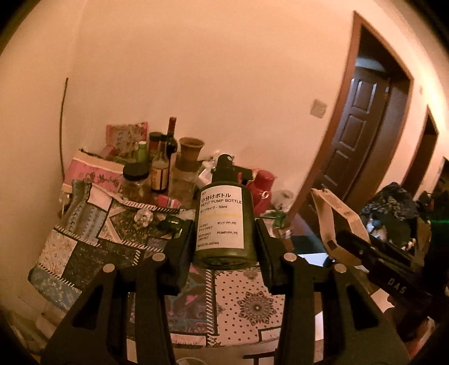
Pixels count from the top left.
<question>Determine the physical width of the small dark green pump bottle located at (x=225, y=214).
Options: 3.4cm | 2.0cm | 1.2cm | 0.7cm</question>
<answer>3.4cm</answer>
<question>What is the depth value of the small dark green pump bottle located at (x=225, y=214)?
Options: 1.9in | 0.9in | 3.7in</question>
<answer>3.7in</answer>
